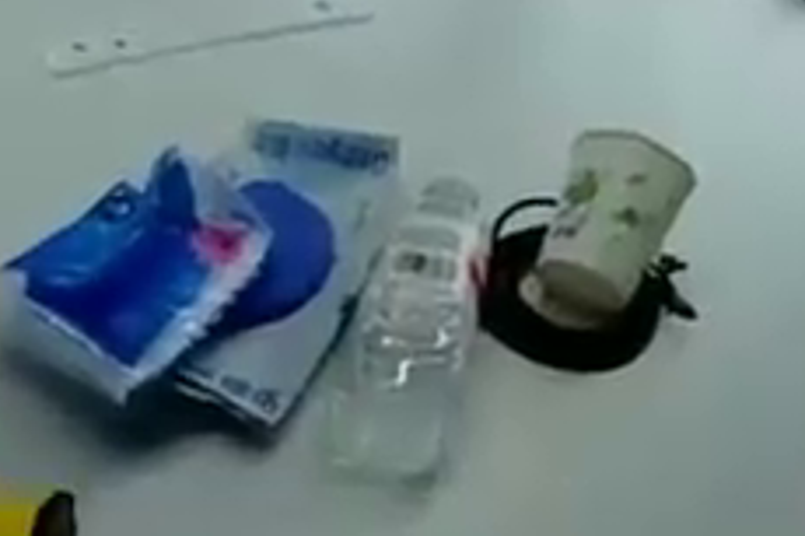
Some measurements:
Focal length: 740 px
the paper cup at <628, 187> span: 98mm
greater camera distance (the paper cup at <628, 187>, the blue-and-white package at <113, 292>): the paper cup
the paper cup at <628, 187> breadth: 57mm
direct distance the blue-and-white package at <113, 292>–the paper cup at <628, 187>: 254mm
